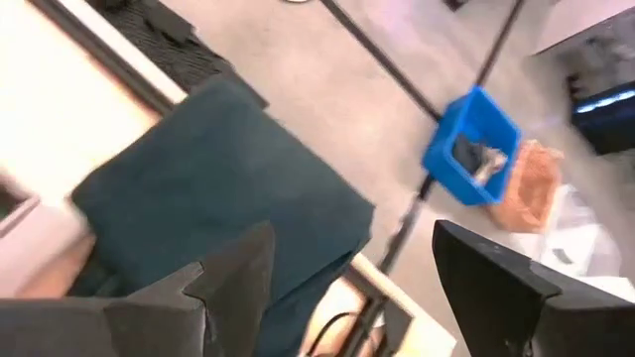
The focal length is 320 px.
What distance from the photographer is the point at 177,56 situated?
706 millimetres

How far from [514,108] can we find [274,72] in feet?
6.031

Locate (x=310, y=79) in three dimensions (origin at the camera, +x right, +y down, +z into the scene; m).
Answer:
(-0.058, -0.482, 1.553)

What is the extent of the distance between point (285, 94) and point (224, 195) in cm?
117.0

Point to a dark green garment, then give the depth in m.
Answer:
(228,188), 0.374 m

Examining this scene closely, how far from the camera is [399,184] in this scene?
66.58 inches

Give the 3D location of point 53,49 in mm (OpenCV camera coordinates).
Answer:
(-314, -152, 371)

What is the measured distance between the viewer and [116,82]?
395 millimetres

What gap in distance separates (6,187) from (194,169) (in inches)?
7.26

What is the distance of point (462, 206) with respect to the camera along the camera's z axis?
6.117 ft

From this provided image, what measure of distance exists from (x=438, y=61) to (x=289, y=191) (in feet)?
6.519

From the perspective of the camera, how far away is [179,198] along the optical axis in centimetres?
35.3

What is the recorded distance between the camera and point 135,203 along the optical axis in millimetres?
330

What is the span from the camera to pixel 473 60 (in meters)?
2.233

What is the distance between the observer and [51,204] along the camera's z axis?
1.082ft

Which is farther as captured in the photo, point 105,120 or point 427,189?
point 427,189

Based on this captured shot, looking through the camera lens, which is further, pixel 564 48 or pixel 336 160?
pixel 564 48

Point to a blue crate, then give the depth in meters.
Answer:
[471, 149], 1.871 meters

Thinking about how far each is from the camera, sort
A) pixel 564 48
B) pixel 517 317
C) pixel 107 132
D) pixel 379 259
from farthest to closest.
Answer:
pixel 564 48 → pixel 379 259 → pixel 107 132 → pixel 517 317
